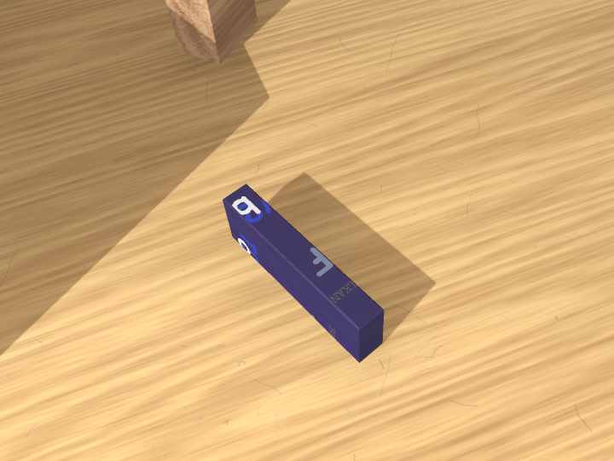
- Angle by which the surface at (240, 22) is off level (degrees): 90
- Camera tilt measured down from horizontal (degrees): 53
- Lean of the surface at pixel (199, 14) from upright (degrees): 0
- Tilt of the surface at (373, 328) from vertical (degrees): 0
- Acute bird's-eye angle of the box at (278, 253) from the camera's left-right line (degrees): 50
